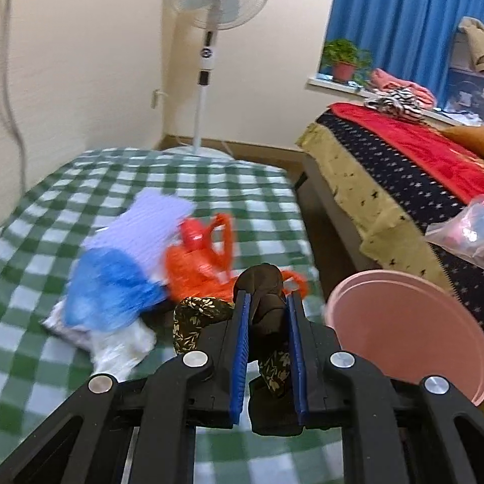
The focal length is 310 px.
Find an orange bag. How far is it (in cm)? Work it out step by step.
Location: (195, 272)
Endpoints: (165, 261), (232, 257)
Size in pixels = √((232 − 165)² + (261 − 257)²) = 67 px
Physical size ≈ 6.6 cm
Distance from the camera = focal length × physical size ÷ size in pixels = 310 × 6.6 ÷ 67 = 30.5 cm
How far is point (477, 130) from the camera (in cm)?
88.8
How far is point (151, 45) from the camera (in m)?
1.017
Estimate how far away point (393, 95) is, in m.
0.987
